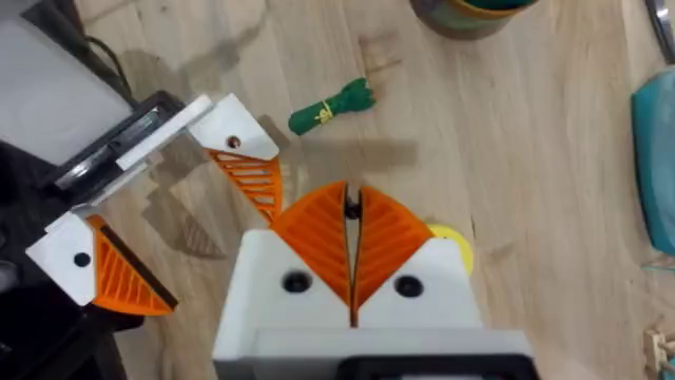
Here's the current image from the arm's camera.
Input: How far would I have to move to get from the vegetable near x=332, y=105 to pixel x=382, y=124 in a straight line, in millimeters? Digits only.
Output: 65
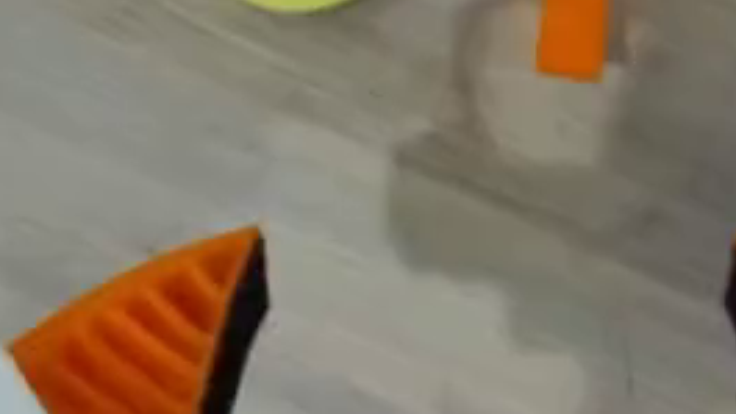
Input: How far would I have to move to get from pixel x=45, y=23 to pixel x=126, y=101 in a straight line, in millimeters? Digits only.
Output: 43
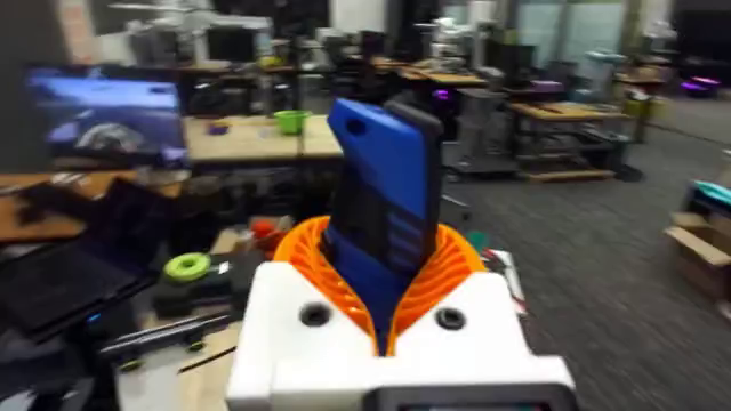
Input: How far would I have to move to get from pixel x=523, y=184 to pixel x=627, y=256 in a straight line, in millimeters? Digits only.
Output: 1418
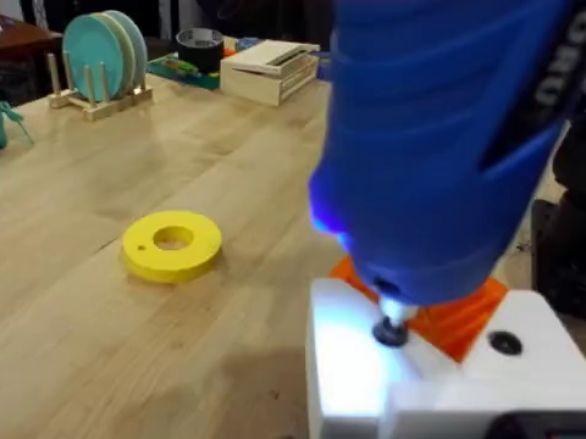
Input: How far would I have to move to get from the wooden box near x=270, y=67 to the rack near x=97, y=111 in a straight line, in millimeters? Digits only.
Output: 275
